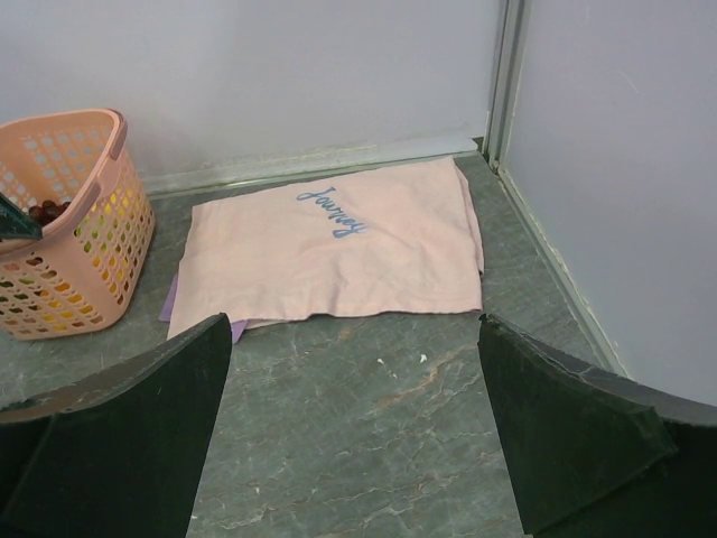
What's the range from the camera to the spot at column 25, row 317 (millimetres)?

503 mm from the camera.

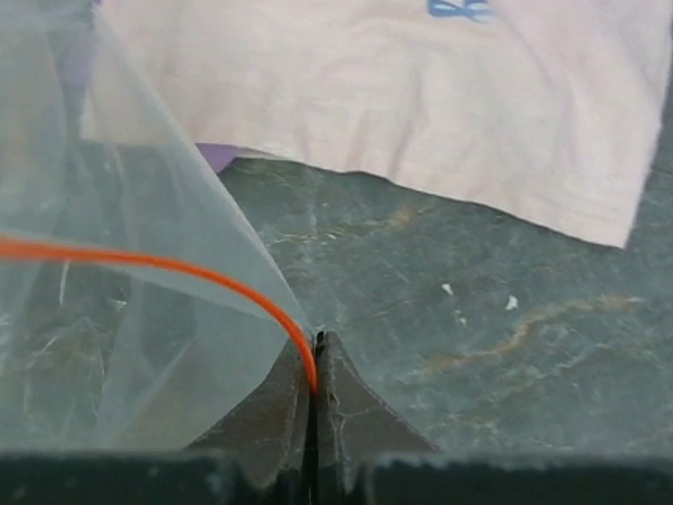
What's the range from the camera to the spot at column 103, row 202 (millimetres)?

370 mm from the camera.

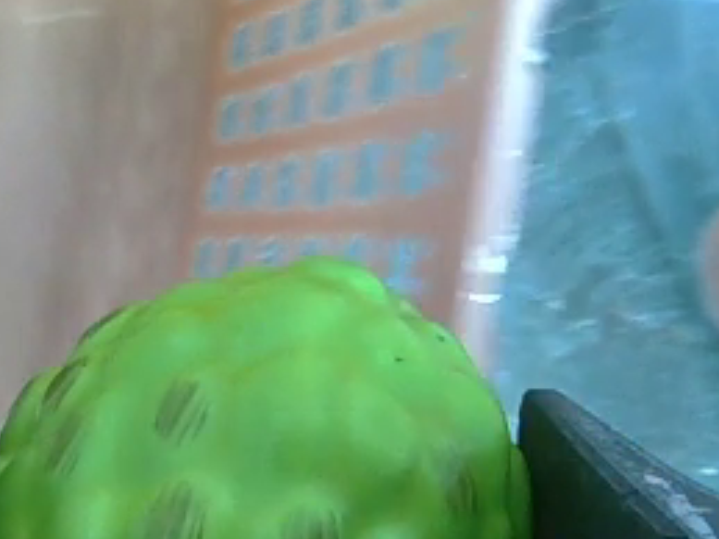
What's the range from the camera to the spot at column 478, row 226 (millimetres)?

205 mm from the camera.

